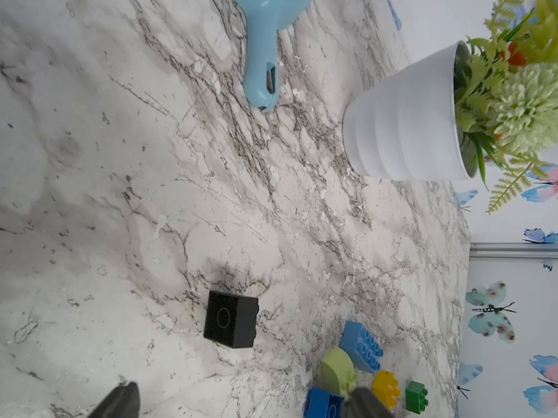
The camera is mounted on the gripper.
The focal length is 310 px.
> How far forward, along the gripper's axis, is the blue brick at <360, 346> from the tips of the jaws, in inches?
7.3 inches.
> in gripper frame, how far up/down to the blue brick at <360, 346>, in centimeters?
Down by 17.8 centimeters.
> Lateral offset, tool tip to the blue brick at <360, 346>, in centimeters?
Right by 13.6 centimeters.
